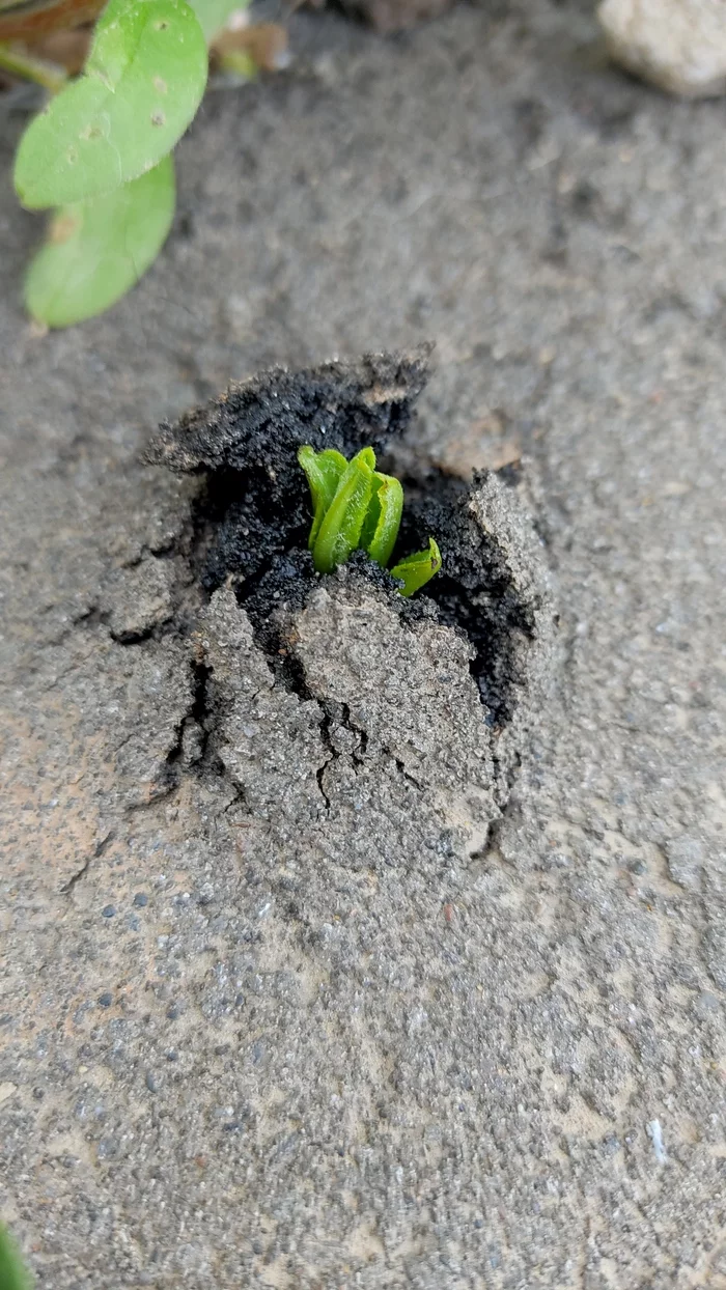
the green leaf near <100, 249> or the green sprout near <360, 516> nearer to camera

green sprout

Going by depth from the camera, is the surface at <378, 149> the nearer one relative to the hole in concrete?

no

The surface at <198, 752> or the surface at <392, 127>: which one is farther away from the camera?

surface at <392, 127>

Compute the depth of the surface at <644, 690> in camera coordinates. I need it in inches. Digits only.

8.3

